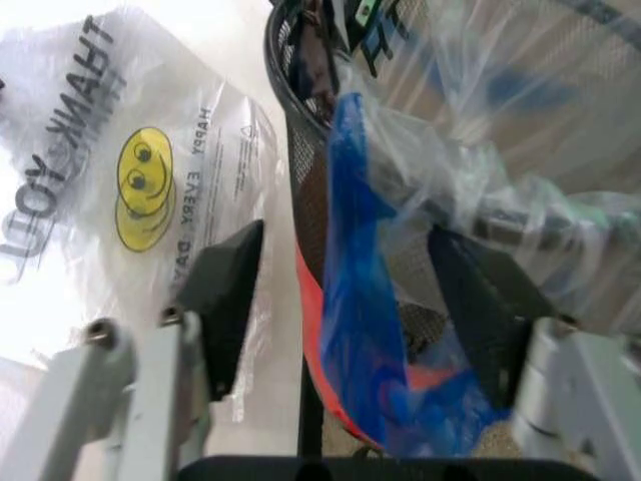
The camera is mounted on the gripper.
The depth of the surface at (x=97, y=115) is 38 centimetres.
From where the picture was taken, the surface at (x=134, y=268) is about 35 centimetres away.
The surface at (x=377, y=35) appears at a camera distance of 28 centimetres.
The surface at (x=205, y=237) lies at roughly 41 centimetres from the camera.
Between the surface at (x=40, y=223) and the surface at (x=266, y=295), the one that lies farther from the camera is the surface at (x=266, y=295).
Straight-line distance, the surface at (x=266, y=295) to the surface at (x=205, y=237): 9 centimetres.
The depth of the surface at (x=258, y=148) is 49 centimetres.
